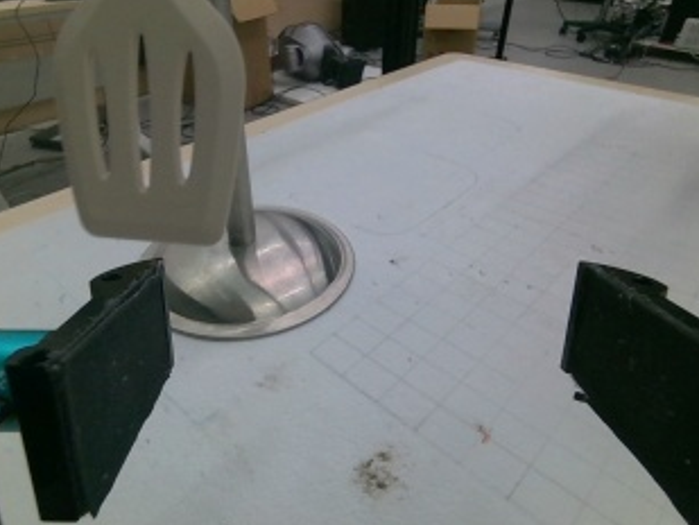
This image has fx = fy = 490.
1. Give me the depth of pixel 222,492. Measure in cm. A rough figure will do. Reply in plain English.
The distance between the lens and pixel 222,492 is 21 cm.
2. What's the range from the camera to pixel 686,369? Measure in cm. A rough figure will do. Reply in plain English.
The range from the camera to pixel 686,369 is 7 cm.
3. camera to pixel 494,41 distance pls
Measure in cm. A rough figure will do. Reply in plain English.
The depth of pixel 494,41 is 341 cm.
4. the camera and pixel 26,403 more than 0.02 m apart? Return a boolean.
True
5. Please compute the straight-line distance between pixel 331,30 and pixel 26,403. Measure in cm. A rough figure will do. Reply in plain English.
In the real scene, pixel 331,30 and pixel 26,403 are separated by 358 cm, point to point.
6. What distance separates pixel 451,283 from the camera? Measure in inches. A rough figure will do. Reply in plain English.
Along the camera's viewing axis, pixel 451,283 is 13 in out.
